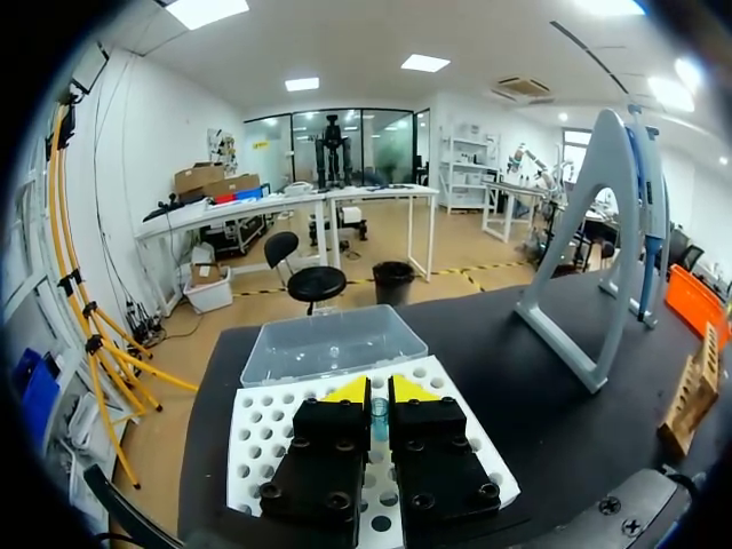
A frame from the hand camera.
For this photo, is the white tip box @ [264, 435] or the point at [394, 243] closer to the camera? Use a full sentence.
In the comparison between the white tip box @ [264, 435] and the point at [394, 243], the closer to the camera is the white tip box @ [264, 435].
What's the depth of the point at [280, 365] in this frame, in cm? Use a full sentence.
By my estimate, the point at [280, 365] is 20.9 centimetres from the camera.
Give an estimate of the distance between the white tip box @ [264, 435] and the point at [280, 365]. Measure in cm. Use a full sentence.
The vector from the white tip box @ [264, 435] to the point at [280, 365] has a length of 11.8 centimetres.
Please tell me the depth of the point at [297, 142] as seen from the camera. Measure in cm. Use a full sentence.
The camera sees the point at [297, 142] at a depth of 455.5 centimetres.
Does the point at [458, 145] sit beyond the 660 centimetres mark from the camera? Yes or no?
No
